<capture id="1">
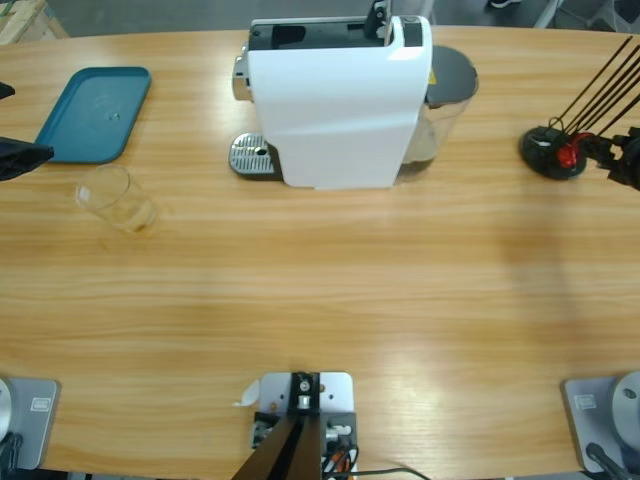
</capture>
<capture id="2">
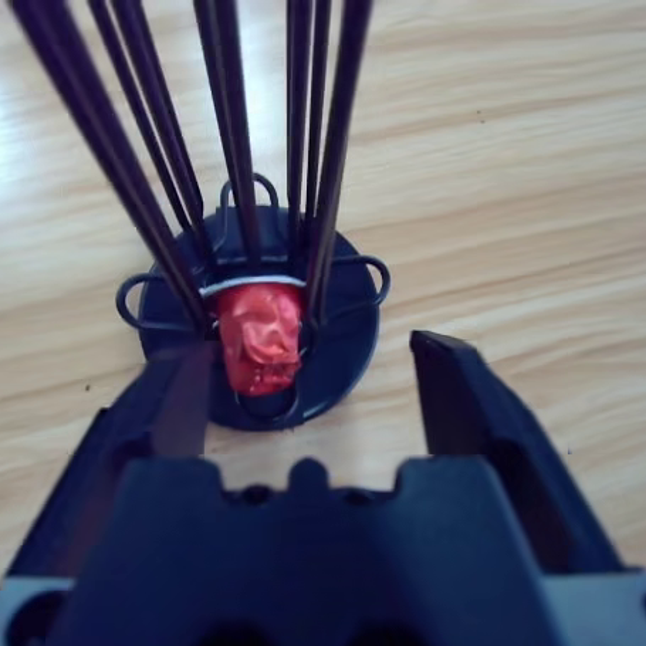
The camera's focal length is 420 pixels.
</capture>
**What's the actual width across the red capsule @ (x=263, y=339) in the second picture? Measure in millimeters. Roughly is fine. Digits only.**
24

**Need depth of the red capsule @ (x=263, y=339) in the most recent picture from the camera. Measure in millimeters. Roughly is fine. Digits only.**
119

